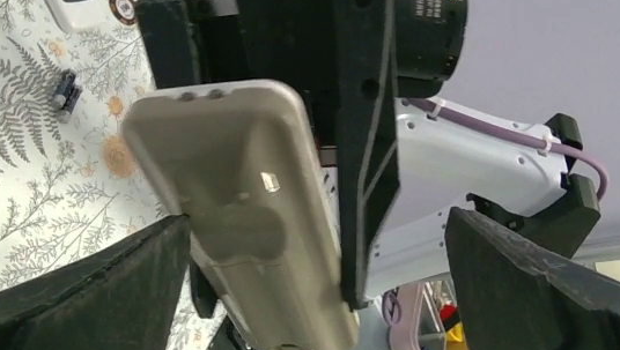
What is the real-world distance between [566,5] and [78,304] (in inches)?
29.59

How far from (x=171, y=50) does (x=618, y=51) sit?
70.1cm

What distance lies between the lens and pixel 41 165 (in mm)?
447

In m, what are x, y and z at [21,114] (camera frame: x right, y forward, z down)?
(-0.254, 0.440, -0.053)

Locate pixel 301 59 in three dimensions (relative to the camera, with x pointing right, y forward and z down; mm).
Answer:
(-3, 204, -48)

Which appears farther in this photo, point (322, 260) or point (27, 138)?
point (27, 138)

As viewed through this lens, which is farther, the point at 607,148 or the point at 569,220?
the point at 607,148

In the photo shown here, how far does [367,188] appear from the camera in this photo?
18.8 centimetres

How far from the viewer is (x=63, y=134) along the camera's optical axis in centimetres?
47.1

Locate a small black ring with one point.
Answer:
(123, 5)

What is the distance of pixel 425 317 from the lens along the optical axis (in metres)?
1.14

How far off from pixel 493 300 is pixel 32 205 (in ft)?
1.41

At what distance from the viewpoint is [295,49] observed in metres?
0.20

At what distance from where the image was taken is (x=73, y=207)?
0.47 m

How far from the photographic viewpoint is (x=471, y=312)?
0.12 meters

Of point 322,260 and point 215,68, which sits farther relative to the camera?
point 215,68

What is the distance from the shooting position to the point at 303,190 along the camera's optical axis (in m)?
0.14

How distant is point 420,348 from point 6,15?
984 mm
